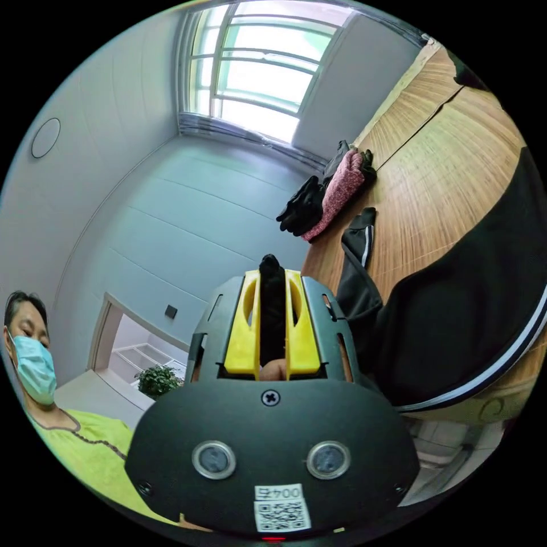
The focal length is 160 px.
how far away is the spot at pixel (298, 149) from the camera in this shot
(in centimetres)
186 centimetres

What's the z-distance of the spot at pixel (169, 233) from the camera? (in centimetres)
143 centimetres

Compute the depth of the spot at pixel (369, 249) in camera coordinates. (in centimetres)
44 centimetres

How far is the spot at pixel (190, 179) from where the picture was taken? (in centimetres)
166 centimetres

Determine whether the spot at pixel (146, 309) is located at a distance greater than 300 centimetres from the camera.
no

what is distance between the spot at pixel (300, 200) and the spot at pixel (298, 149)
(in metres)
1.77 metres

